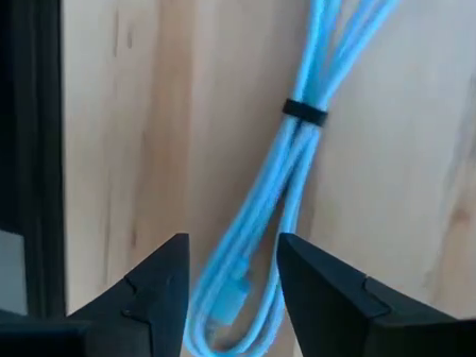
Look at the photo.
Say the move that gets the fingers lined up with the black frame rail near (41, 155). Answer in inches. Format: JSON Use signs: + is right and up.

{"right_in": -3, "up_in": 1}

